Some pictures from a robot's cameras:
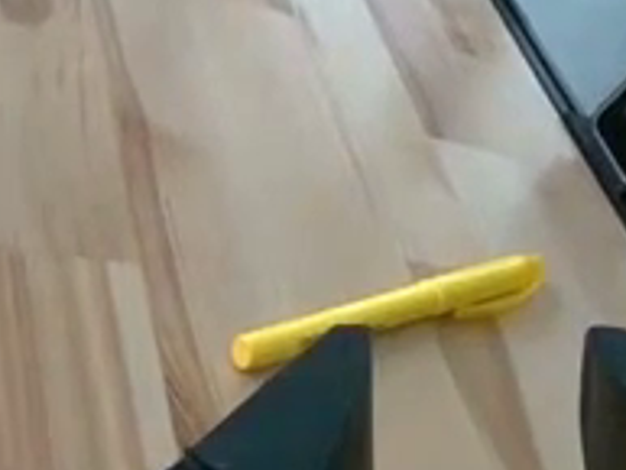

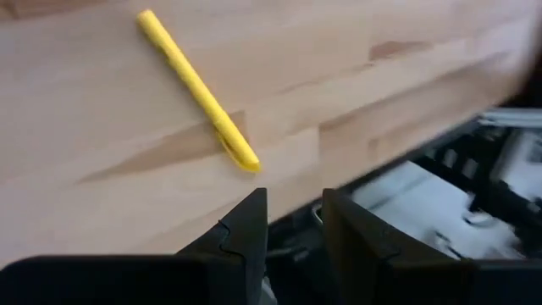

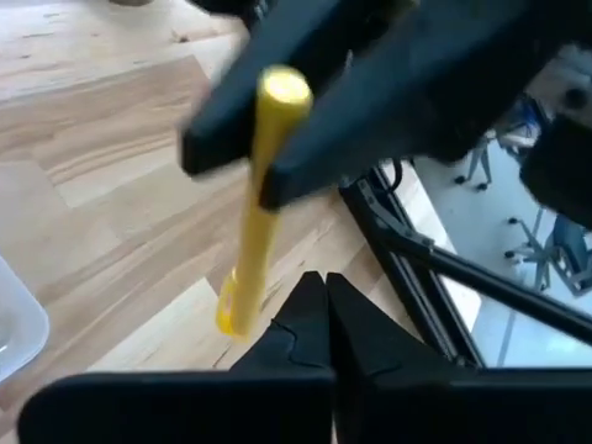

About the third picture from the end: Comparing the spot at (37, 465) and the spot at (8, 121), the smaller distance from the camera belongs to the spot at (37, 465).
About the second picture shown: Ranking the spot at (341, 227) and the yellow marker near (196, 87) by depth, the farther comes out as the yellow marker near (196, 87).
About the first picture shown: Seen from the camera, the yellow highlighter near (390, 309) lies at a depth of 12.6 inches.
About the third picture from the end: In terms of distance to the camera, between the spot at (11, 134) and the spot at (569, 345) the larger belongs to the spot at (569, 345).
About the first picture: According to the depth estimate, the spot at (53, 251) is 10.9 inches from the camera.
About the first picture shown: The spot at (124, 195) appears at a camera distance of 12.0 inches.
